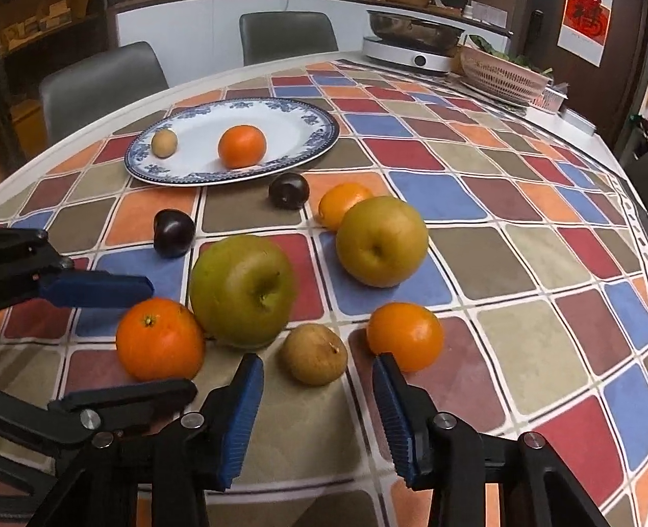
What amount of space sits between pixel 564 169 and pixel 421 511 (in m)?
0.477

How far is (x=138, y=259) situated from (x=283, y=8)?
4.729ft

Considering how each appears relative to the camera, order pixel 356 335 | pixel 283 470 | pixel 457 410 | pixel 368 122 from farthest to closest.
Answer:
pixel 368 122
pixel 356 335
pixel 457 410
pixel 283 470

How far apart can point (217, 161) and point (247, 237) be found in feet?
0.535

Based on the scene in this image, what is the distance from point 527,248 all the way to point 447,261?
0.084 meters

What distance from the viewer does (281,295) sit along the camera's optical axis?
12.8cm

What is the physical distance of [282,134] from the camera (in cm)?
30.1

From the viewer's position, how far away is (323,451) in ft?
0.367

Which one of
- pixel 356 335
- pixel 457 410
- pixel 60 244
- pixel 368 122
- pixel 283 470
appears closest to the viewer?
pixel 283 470

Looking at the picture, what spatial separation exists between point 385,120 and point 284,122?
5.05 inches

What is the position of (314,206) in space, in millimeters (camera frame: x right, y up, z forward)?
(-7, 41, 223)

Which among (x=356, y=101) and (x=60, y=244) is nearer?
(x=60, y=244)

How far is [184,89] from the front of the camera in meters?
0.454

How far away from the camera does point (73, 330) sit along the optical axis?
0.449 ft

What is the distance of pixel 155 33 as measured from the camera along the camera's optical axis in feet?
2.367

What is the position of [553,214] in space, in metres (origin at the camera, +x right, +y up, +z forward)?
(0.233, 0.052, 0.255)

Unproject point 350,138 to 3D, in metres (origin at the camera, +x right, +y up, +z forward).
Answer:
(0.028, 0.131, 0.311)

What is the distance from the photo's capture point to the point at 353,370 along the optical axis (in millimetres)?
139

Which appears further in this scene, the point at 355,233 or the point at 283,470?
the point at 355,233

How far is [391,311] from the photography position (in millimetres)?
136

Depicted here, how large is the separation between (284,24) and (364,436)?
1.077 m

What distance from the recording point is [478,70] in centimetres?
54.8
